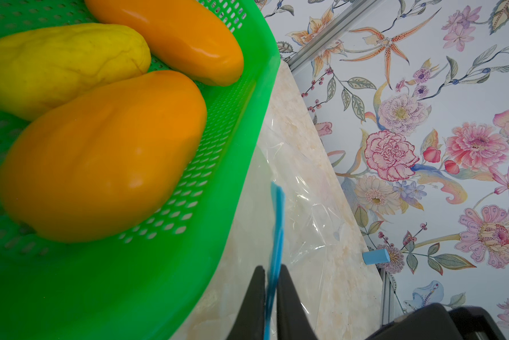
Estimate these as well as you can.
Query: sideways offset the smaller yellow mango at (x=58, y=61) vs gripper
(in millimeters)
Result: left 118 millimeters
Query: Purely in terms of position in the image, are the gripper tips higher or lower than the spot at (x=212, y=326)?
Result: higher
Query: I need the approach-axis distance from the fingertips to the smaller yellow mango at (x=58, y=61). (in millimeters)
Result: 57 millimeters
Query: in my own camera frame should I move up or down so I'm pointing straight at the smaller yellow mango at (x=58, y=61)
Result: up
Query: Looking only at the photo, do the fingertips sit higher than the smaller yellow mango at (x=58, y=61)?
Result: no
